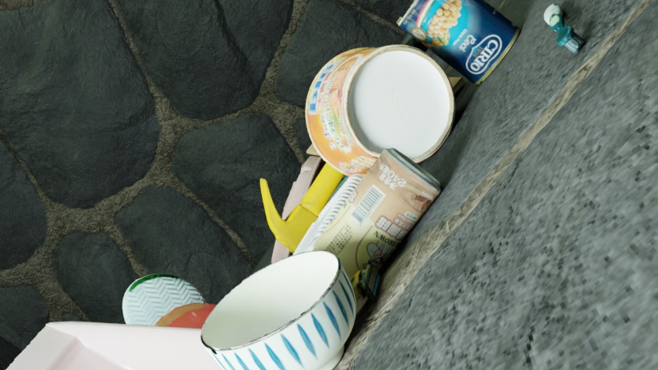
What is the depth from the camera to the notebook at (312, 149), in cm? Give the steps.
Edge pixels: (310, 156), (463, 80)
Real span across the view ≈ 22.5 cm
Apparent span = √((463 - 310)² + (156 - 80)²) = 171 px
Focal length ≈ 730 px
Depth = focal length × real span / apparent span = 730 × 22.5 / 171 = 96.1 cm
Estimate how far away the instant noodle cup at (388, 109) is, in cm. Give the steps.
Edge pixels: (304, 109), (453, 109)
Real span across the view ≈ 16.0 cm
Apparent span = 453 - 304 = 149 px
Depth = focal length × real span / apparent span = 730 × 16.0 / 149 = 78.4 cm
